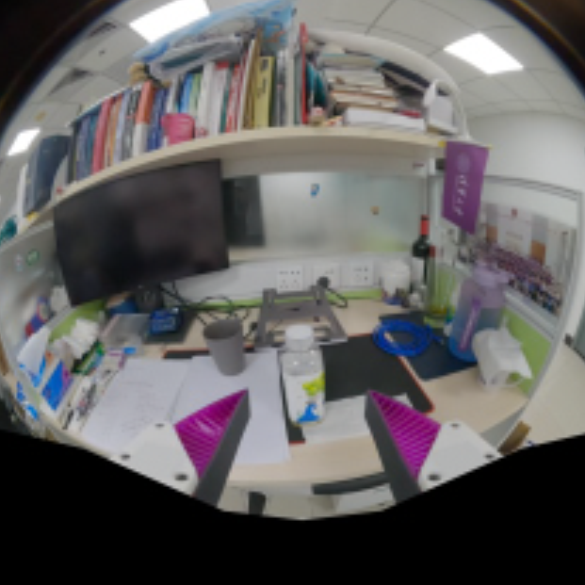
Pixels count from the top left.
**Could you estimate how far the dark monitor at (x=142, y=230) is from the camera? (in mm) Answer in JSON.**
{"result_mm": 567}

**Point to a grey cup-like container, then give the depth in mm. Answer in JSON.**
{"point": [227, 343], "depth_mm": 452}

